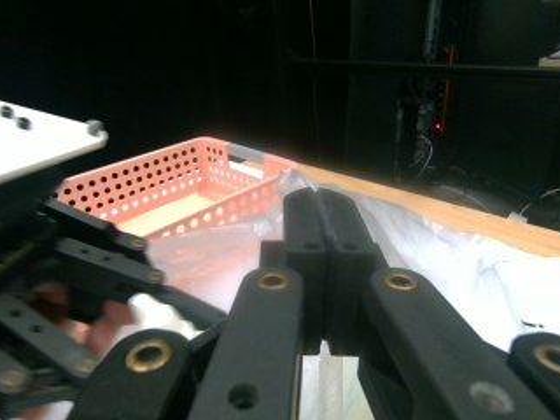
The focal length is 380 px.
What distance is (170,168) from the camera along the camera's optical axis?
0.56 m

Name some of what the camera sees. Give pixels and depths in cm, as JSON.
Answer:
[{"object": "basket", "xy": [177, 172], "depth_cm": 56.1}]

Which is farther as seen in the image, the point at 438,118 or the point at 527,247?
the point at 438,118

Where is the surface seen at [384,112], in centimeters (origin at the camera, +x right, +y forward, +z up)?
(43.7, 158.7, 40.7)

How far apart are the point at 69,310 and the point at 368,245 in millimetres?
172

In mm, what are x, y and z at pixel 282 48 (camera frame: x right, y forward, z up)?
(11, 1411, 602)

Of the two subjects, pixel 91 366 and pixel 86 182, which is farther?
pixel 86 182

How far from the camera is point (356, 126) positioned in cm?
153.8

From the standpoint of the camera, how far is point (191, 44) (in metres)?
1.31

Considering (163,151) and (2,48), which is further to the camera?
(2,48)

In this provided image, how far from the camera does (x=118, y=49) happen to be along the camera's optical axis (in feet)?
3.63

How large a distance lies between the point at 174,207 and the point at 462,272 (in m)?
0.38

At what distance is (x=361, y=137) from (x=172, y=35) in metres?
0.81

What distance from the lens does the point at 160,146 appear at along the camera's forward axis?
1.31 m

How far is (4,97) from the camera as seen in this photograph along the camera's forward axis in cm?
92.6

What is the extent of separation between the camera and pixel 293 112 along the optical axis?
1.52 m

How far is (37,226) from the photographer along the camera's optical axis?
0.542 feet

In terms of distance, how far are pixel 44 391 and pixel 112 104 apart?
1154mm
